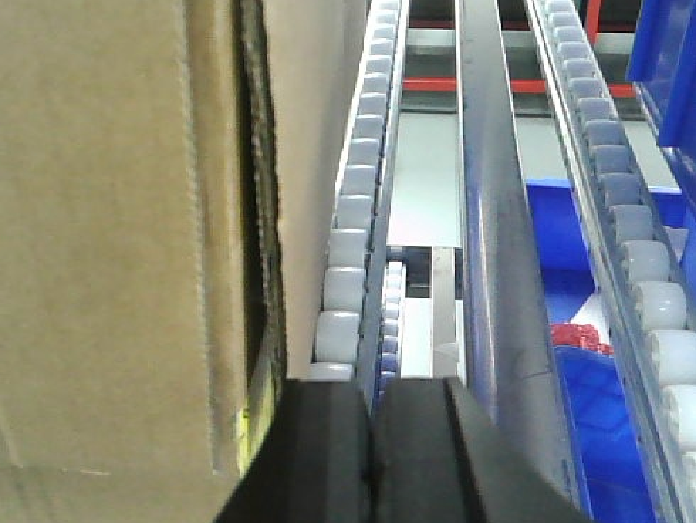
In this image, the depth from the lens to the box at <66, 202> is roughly 12.8 cm.
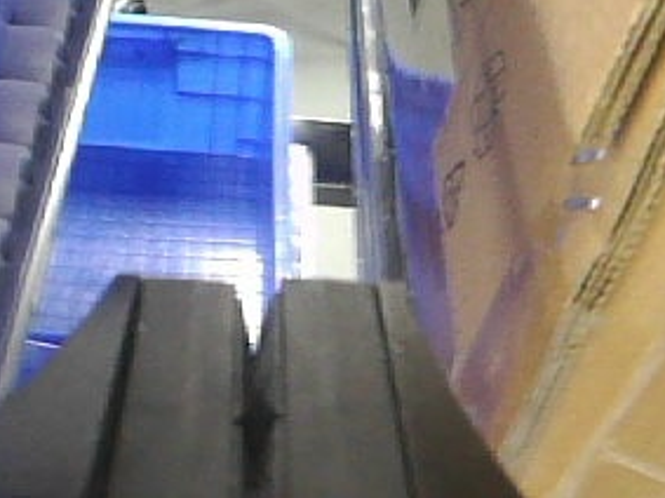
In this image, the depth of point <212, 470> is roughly 8.8 cm.
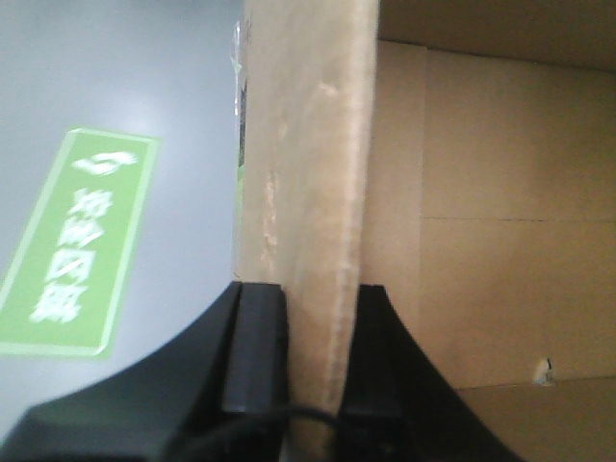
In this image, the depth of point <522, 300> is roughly 37.1 cm.
